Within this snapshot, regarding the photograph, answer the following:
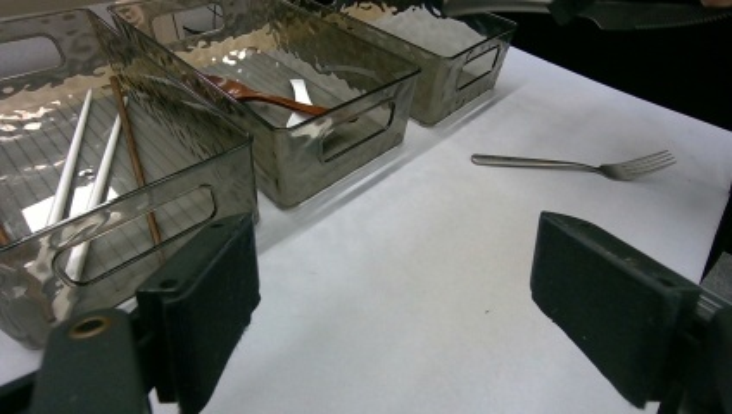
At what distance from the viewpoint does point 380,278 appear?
0.261 m

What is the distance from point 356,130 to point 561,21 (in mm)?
205

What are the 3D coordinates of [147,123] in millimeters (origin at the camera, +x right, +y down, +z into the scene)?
(-202, -78, 345)

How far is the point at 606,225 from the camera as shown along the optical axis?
322 millimetres

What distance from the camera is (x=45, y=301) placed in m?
0.186

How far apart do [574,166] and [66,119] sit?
482 mm

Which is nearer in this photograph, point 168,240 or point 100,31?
point 168,240

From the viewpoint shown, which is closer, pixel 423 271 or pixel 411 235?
pixel 423 271

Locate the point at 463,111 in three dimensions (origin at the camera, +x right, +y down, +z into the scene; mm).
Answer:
(111, -110, 426)

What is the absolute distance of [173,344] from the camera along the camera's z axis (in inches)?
2.54

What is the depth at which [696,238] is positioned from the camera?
322 mm

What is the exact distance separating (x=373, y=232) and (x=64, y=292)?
19.0 cm

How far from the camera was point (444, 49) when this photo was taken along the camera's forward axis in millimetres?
498

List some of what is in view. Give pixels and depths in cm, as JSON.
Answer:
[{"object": "fork", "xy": [572, 164], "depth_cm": 37.1}]

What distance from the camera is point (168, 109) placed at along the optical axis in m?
0.321

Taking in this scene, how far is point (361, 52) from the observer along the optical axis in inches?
14.10

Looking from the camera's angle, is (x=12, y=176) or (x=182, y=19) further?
(x=182, y=19)

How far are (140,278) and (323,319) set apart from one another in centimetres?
11.2
